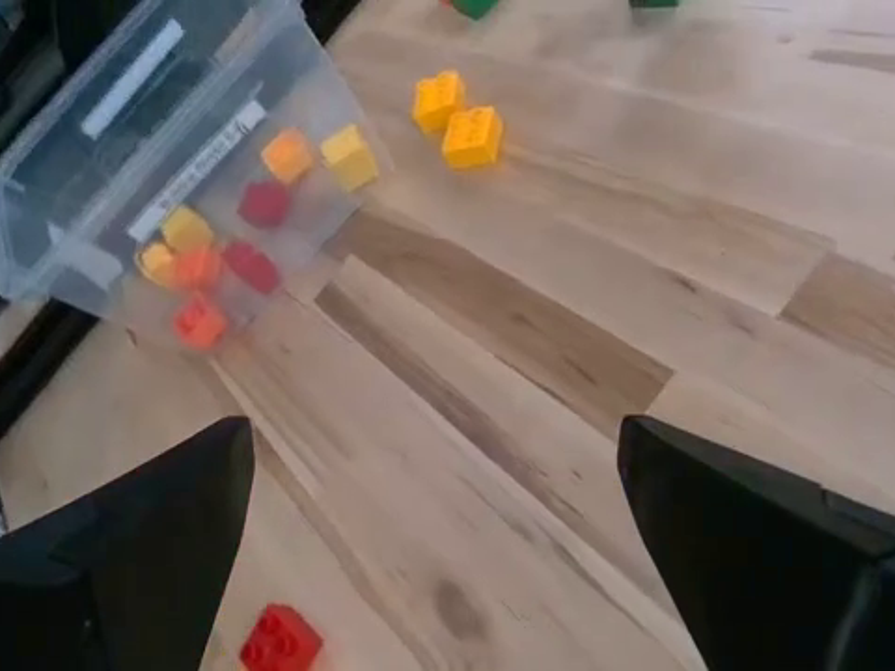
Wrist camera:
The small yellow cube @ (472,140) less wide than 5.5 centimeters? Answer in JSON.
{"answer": true}
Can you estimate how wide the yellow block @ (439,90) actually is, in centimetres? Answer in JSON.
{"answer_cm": 3.5}
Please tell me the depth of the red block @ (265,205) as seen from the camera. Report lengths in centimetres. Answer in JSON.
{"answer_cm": 39.8}
